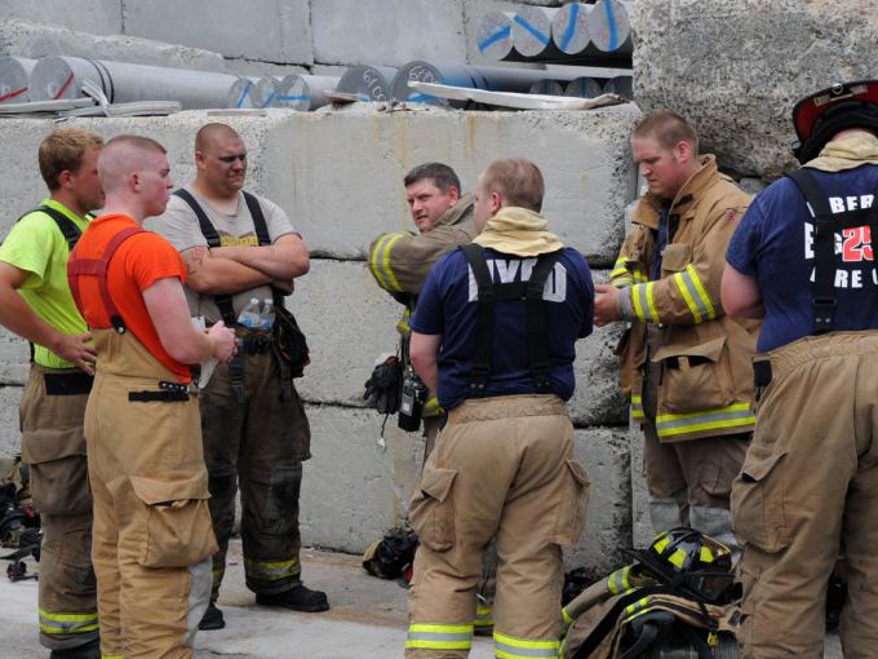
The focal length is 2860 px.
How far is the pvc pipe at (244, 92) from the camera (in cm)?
1563.3
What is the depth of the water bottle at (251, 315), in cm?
1106.2
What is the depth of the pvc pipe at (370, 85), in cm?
1482.8
